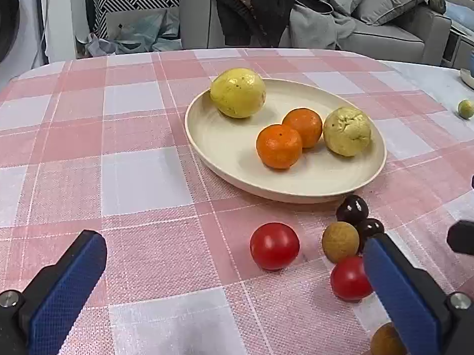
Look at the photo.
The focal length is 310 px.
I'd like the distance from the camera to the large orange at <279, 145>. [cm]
Close to 25.0 centimeters.
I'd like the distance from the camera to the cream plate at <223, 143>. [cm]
Close to 29.2 centimeters.
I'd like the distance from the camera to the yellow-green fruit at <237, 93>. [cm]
Close to 29.5 centimeters.
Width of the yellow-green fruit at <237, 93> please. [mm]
Somewhere near 53 millimeters.
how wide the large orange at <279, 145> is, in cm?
Something like 3.8 centimeters.
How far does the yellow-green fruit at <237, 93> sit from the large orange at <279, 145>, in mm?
Somewhere around 75 millimeters.
